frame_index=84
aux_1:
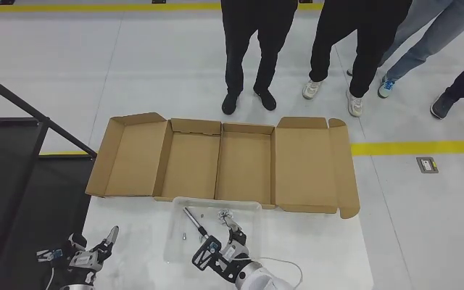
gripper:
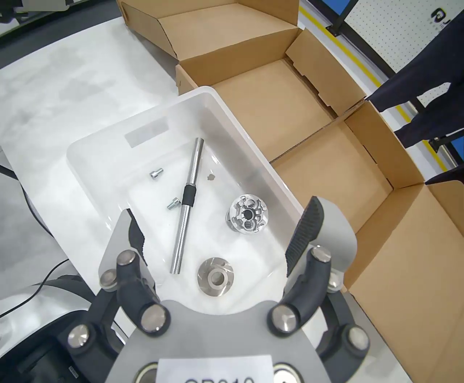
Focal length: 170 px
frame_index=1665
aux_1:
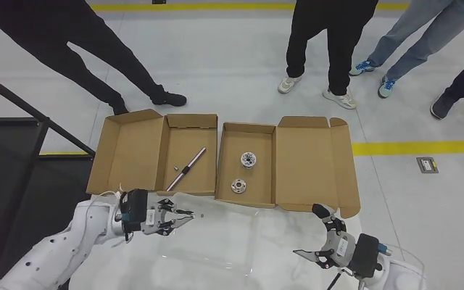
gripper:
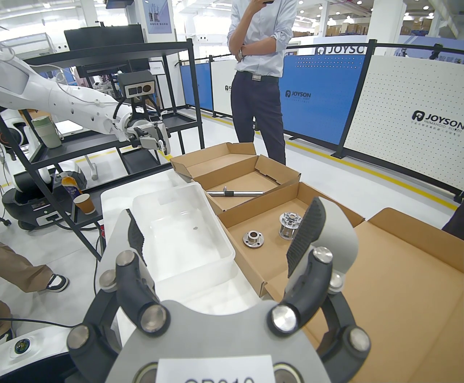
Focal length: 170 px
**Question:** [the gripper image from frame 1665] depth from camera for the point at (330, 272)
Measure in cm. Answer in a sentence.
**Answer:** It's 6.9 centimeters away.

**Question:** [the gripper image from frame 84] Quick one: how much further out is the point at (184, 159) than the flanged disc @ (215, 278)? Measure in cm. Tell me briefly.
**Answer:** Something like 4.5 centimeters.

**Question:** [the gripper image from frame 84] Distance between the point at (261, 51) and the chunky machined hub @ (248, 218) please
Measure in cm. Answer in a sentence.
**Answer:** It comes to 36.2 centimeters.

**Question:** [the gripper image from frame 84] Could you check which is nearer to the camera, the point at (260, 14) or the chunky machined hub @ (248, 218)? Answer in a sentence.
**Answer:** The chunky machined hub @ (248, 218) sits closer.

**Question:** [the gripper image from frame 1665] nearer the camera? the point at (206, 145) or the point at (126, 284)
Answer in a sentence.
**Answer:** The point at (126, 284) is nearer.

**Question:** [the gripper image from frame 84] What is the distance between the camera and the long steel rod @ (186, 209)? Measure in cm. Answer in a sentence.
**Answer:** The long steel rod @ (186, 209) sits about 27.1 centimeters away.

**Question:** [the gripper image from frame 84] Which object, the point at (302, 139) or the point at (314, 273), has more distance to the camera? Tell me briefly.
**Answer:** the point at (302, 139)

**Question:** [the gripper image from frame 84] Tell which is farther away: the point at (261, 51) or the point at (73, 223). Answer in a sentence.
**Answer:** The point at (261, 51) is further.

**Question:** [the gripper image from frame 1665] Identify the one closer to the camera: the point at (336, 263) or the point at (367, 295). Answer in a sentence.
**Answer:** The point at (336, 263) is closer to the camera.

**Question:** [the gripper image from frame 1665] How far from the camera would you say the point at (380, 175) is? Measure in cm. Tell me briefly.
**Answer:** Somewhere near 169.5 centimeters.

